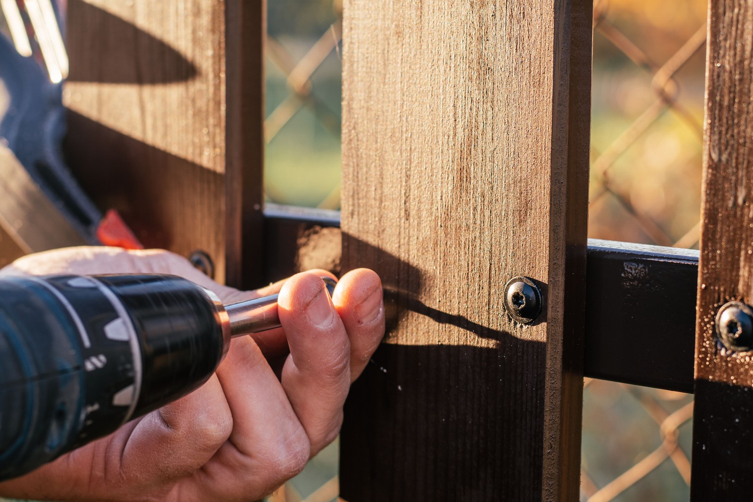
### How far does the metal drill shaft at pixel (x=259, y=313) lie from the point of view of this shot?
I'd say 45.2cm.

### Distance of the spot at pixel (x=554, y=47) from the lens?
43.0cm or so.

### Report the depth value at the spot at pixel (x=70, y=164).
Maybe 62.7cm.

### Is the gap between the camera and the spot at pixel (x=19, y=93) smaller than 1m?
yes

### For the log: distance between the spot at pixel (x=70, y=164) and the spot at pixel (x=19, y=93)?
Around 5.4cm, point to point.

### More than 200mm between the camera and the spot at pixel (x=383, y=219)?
yes

